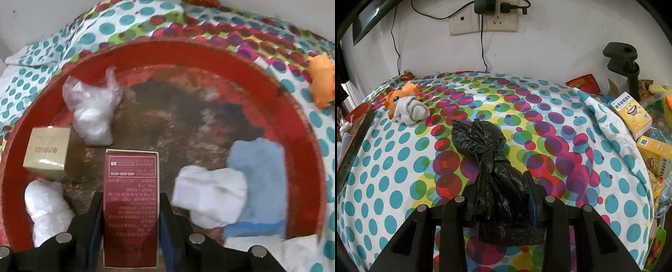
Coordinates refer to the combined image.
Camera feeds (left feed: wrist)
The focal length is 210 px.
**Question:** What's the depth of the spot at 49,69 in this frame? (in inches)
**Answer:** 18.2

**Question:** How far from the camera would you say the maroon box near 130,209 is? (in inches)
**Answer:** 3.9

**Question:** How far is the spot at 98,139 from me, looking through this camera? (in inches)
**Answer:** 7.9

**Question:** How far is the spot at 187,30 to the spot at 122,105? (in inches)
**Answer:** 6.6

